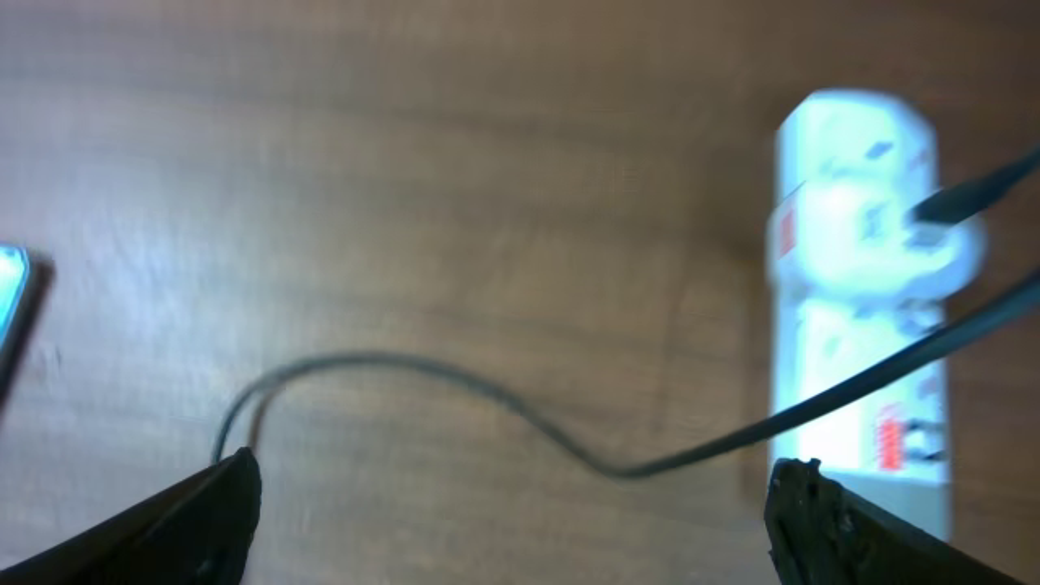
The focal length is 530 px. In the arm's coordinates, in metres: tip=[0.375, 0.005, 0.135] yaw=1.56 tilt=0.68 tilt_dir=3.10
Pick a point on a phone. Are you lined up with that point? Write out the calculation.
Phone: at (30, 265)
Spot straight below the gripper: (508, 450)
Gap right in the picture ≈ -0.239 m
Gap up in the picture ≈ 0.086 m
Picture right, in the arm's axes = (cos(yaw), sin(yaw)) = (cos(1.56), sin(1.56)) = (0.011, 1.000)
Picture up, in the arm's axes = (-sin(yaw), cos(yaw)) = (-1.000, 0.011)
Move = gap right * picture right + gap up * picture up = -0.239 * (0.011, 1.000) + 0.086 * (-1.000, 0.011) = (-0.089, -0.238) m
Goal = tip + move = (0.375, 0.005) + (-0.089, -0.238) = (0.286, -0.233) m
Length of the move = sqrt((-0.089)^2 + (-0.238)^2) = 0.254 m
Lined up (within 0.02 m)? 0.254 >= 0.02, so no
